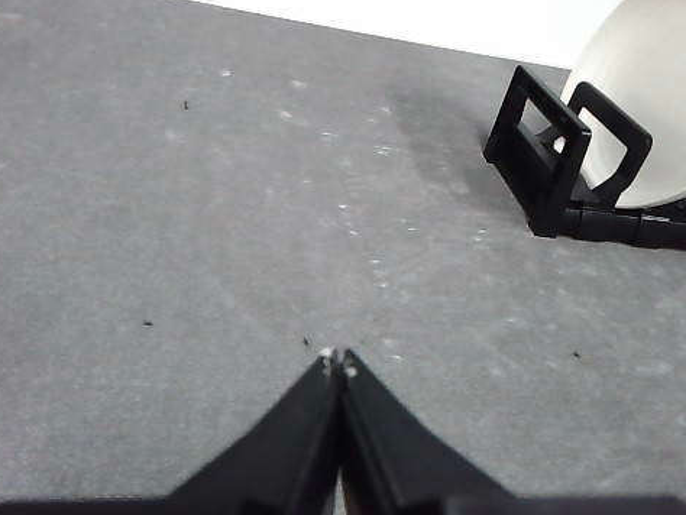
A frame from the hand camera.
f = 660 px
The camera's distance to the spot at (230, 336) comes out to 11.9 inches.
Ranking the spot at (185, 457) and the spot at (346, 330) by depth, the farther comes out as the spot at (346, 330).
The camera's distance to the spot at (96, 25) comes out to 22.8 inches.
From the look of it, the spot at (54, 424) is 9.6 inches from the camera.
